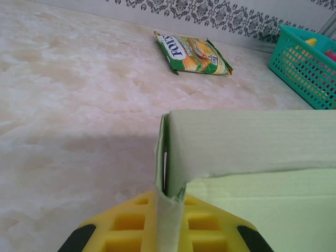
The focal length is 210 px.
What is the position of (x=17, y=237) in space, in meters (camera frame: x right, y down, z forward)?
(-0.113, 0.084, 0.156)

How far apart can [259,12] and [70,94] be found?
56.5 centimetres

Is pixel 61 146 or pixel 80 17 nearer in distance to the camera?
pixel 61 146

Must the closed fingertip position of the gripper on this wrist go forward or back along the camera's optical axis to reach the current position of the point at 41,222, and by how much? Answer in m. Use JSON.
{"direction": "forward", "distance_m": 0.074}

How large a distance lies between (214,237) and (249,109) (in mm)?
381

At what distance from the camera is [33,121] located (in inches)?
9.02

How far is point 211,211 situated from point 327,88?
21.04 inches

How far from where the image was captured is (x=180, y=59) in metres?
0.40

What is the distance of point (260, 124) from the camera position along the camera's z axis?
71 mm

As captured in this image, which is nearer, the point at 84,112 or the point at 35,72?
the point at 84,112

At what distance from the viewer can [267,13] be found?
1.902 feet

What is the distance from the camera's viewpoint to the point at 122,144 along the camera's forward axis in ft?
0.81

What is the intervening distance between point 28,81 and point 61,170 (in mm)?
143

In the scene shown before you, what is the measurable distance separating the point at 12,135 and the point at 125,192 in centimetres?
13.0

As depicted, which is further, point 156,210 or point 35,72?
point 35,72

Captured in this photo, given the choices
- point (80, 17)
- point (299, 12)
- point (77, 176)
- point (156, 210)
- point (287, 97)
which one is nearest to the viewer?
point (156, 210)

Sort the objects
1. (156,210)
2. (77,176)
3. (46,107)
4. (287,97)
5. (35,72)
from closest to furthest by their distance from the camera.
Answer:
1. (156,210)
2. (77,176)
3. (46,107)
4. (35,72)
5. (287,97)

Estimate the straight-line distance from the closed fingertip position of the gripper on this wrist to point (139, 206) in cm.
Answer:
2.2

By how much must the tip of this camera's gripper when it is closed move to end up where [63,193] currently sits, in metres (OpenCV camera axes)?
(-0.094, 0.026, 0.094)

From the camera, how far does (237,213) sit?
0.13m

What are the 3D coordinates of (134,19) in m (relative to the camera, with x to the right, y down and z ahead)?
(-0.073, -0.261, 0.493)

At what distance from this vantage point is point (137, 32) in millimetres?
473

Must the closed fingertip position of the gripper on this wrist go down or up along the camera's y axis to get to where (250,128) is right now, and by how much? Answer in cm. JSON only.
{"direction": "up", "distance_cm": 3.4}

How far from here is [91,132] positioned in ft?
0.80

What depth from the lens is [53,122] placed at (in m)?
0.24

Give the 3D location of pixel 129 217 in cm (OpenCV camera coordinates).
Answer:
(-1.2, 3.0, 7.0)
